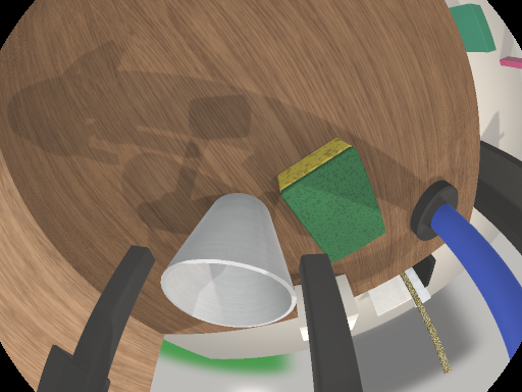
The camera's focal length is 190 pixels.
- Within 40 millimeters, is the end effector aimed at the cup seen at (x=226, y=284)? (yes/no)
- No
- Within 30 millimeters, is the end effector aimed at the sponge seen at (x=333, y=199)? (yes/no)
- No
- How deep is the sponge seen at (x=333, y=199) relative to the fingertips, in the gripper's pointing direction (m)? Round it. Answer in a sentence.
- Measured along the approach axis, the fingertips are short of the sponge seen at (x=333, y=199) by 0.06 meters.
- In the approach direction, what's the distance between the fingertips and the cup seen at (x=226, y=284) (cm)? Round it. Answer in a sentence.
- Along where the gripper points, the separation between its tips and the cup seen at (x=226, y=284) is 4 centimeters.
